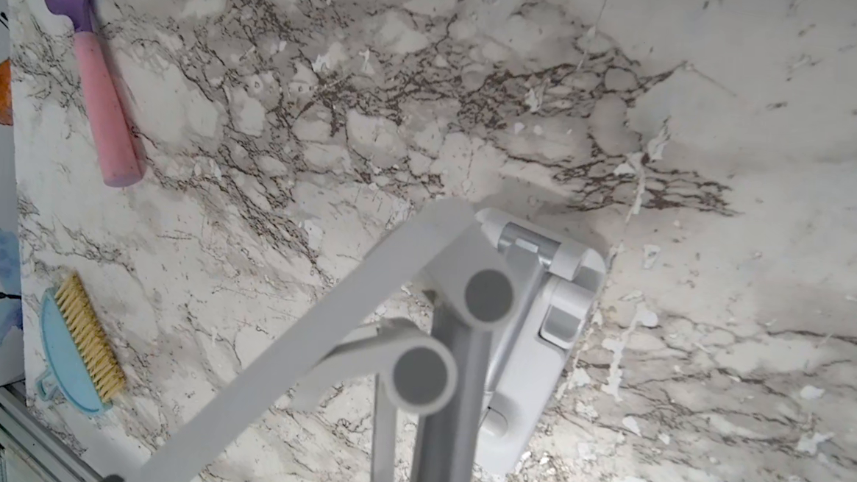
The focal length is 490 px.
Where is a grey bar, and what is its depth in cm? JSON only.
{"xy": [441, 471], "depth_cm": 9.4}
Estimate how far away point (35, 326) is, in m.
0.507
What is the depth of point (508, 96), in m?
0.227
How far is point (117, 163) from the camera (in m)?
0.356
